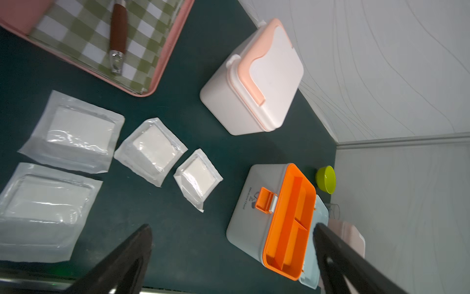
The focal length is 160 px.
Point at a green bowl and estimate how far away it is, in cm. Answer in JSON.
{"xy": [325, 177], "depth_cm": 69.3}
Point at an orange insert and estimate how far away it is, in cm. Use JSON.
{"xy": [284, 249], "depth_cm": 36.8}
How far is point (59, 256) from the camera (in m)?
0.235
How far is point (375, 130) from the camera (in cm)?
76.5
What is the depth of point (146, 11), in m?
0.316
